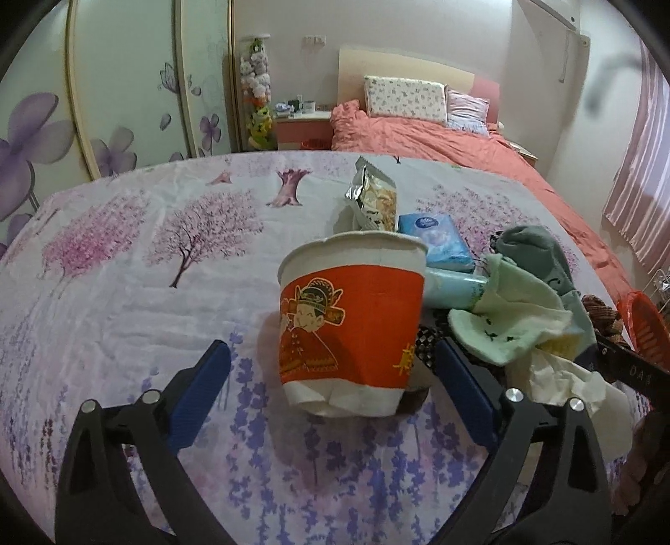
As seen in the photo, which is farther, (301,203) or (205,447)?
(301,203)

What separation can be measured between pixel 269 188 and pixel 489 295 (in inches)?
10.25

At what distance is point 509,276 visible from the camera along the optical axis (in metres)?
0.131

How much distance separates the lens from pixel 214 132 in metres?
1.495

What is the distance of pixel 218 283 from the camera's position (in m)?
0.189

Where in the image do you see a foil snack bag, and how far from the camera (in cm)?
(373,199), 23.4 cm

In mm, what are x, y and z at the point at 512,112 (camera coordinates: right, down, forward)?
(1740, -1577, 1666)

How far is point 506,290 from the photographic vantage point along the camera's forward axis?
0.132 m

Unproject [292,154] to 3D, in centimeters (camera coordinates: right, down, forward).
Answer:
(-6.5, -19.1, 37.5)

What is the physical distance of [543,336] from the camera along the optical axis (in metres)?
0.102

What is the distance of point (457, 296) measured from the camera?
0.512 ft

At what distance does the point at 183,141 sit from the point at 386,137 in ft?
3.829

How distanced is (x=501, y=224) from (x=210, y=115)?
6.063 ft

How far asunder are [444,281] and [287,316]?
4.10 inches

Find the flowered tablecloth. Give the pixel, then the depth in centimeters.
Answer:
(126, 293), 17.4 centimeters

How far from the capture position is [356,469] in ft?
0.350

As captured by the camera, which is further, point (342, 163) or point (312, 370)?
point (342, 163)

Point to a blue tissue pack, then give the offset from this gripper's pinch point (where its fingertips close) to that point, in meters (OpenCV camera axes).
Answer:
[436, 239], offset (0.083, -0.063, 0.065)

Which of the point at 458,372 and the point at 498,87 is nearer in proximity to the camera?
the point at 458,372

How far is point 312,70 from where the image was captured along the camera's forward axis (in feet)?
5.144
